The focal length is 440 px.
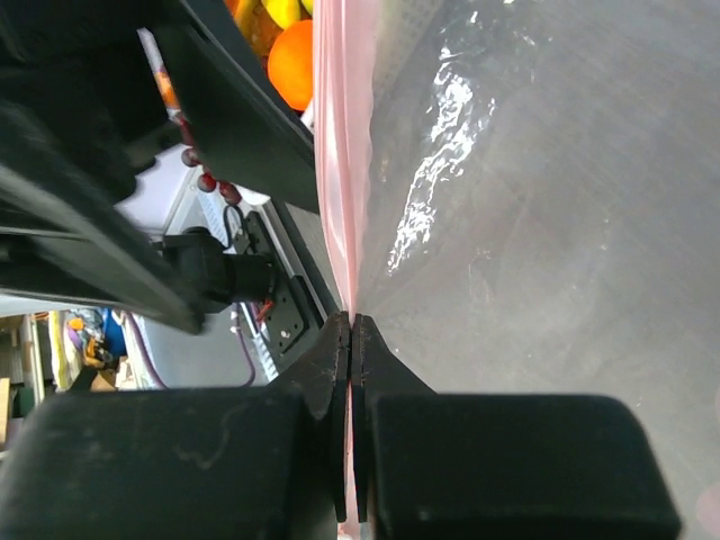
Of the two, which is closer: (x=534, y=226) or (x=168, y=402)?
(x=168, y=402)

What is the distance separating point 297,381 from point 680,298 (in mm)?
283

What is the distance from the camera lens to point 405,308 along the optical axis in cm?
42.8

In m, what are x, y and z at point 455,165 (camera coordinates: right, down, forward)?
(0.083, -0.092, 0.392)

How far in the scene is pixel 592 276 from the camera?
310mm

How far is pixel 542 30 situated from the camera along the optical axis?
338mm

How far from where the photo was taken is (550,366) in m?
0.328

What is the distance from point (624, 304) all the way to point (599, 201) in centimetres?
7.3

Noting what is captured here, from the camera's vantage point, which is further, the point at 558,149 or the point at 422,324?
the point at 422,324

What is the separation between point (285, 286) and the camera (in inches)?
21.82

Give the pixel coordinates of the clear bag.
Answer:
(529, 225)

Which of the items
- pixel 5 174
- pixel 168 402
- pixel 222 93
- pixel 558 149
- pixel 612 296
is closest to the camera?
pixel 168 402

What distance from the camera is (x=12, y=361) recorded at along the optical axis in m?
2.816

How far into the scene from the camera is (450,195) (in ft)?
1.293

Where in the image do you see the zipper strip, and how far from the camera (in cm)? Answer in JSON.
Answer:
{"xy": [343, 169], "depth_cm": 12.8}

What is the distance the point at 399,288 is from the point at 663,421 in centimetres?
23.3

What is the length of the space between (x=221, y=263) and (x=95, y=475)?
49.2 centimetres

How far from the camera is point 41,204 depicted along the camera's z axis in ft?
0.345

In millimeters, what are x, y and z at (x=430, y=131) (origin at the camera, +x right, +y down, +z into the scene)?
(64, -130, 412)
